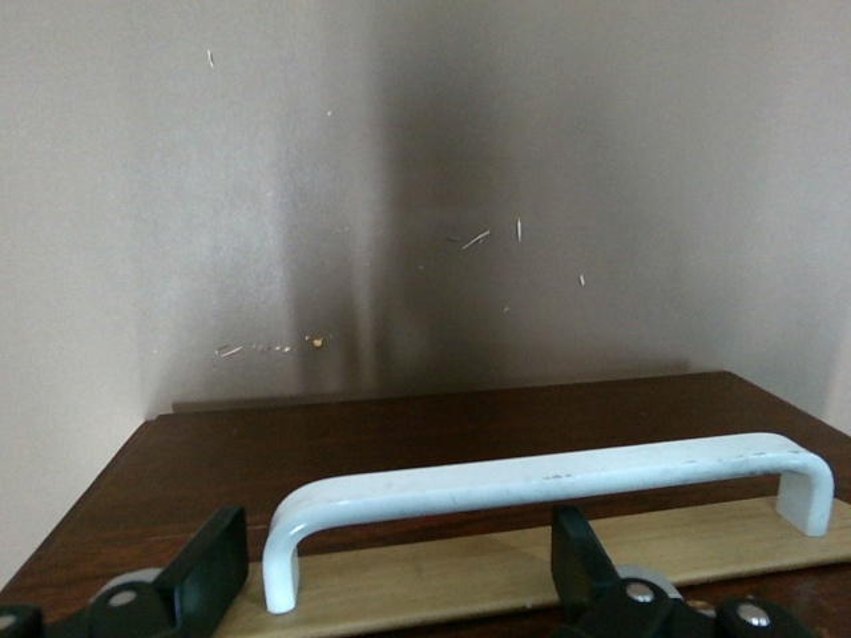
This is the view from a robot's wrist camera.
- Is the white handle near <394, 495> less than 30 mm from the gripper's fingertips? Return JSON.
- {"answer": false}
